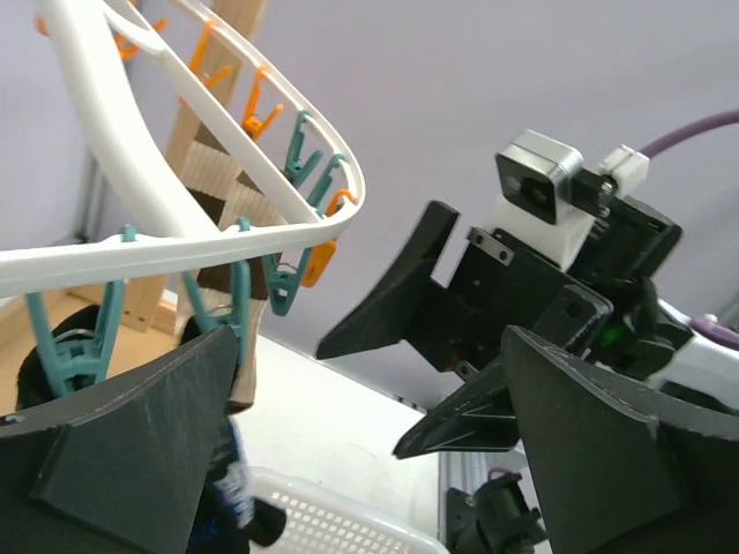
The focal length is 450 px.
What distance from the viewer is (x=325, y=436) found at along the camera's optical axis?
68.0cm

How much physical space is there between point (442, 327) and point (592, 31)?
0.509 meters

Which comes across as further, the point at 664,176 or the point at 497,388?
the point at 664,176

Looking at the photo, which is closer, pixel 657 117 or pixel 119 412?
pixel 119 412

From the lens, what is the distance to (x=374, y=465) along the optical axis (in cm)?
67.7

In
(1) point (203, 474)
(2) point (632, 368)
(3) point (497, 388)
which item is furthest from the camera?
(2) point (632, 368)

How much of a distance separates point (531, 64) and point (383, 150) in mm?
234

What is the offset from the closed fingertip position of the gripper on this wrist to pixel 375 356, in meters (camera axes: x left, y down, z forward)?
(-0.009, 0.118, 0.708)

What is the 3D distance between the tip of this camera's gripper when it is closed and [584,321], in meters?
0.135

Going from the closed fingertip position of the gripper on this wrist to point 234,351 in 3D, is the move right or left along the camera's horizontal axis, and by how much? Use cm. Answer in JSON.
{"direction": "left", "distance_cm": 4.4}

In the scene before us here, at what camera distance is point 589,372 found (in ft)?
0.332

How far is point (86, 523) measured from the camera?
7.3 centimetres

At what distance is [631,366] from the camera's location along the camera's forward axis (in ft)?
1.058

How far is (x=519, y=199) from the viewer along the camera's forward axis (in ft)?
0.868

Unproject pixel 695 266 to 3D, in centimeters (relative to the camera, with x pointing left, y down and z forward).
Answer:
(-51.2, -2.9, 70.8)

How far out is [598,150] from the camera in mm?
645

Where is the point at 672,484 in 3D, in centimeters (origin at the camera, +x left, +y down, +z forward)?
(-4.4, 2.9, 6.5)

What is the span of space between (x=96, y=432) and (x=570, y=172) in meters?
0.233

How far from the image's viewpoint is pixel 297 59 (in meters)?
0.649

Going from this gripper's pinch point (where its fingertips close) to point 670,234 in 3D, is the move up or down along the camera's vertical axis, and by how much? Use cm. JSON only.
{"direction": "up", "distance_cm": 5.0}

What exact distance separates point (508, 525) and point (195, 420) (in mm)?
525

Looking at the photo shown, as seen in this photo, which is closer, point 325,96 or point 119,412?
point 119,412

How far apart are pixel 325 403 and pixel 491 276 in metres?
0.509

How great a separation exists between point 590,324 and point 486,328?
2.80 inches

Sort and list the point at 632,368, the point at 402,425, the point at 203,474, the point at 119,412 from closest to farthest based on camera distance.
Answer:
1. the point at 119,412
2. the point at 203,474
3. the point at 632,368
4. the point at 402,425

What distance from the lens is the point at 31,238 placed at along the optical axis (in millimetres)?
701

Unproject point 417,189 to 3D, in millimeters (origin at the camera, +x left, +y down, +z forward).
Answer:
(-71, -148, 709)
